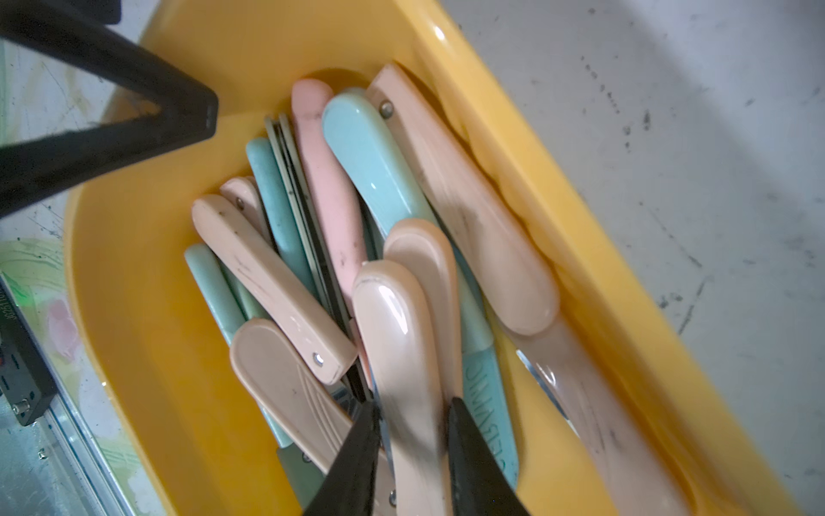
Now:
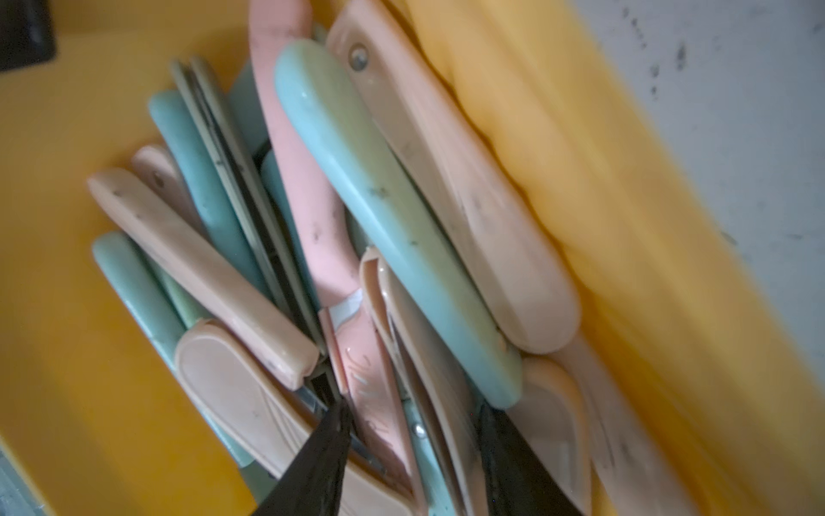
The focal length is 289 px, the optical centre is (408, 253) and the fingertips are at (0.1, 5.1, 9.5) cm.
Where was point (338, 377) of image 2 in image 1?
[365, 372]
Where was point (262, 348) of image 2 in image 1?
[309, 341]
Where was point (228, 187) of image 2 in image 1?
[296, 213]
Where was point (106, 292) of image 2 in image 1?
[190, 292]
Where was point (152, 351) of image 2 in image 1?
[222, 339]
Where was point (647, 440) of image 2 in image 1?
[632, 426]
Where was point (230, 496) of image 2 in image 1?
[267, 473]
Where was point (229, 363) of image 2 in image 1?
[281, 352]
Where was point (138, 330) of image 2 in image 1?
[213, 322]
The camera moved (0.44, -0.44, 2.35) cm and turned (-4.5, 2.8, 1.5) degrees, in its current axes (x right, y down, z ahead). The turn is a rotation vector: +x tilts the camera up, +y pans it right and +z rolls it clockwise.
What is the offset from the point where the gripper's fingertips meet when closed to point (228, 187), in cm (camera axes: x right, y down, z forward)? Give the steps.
In image 1: (296, 213)
Lens distortion: small
With the camera's turn undone = (296, 213) rotated by (4.5, -2.8, -1.5) degrees = (276, 192)
Parallax in x = 276 − 228 = 48 px
Pixels from centre = 276 − 408 = -132 px
Depth = (focal length × move right − pixels from centre × move ahead) ÷ parallax = (289 × 0.44 − (-132) × 2.35) ÷ 48 = (127.16 − (-310.2)) ÷ 48 = 437.36 ÷ 48 = 9.1 cm
Right of the camera ≈ -5.7 cm
Down from the camera ≈ -1.9 cm
Offset = (right, down, depth) − fingertips = (-5.7, -1.9, 9.1) − (0.1, 5.1, 9.5) = (-5.8, -7.0, -0.4) cm
Between the fingers? no
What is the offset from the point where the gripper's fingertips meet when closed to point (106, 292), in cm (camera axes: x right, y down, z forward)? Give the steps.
In image 1: (190, 292)
Lens distortion: small
With the camera's turn undone = (190, 292) rotated by (4.5, -2.8, -1.5) degrees = (170, 276)
Parallax in x = 170 − 106 = 64 px
Pixels from centre = 170 − 408 = -238 px
Depth = (focal length × move right − pixels from centre × move ahead) ÷ parallax = (289 × 0.44 − (-238) × 2.35) ÷ 64 = (127.16 − (-559.3)) ÷ 64 = 686.46 ÷ 64 = 10.7 cm
Right of the camera = (x − centre x) × depth ÷ focal length = (106 − 408) × 10.7 ÷ 289 = -11.2 cm
Down from the camera = (y − centre y) × depth ÷ focal length = (292 − 253) × 10.7 ÷ 289 = 1.4 cm
Offset = (right, down, depth) − fingertips = (-11.2, 1.4, 10.7) − (0.1, 5.1, 9.5) = (-11.3, -3.7, 1.2) cm
Between the fingers? no
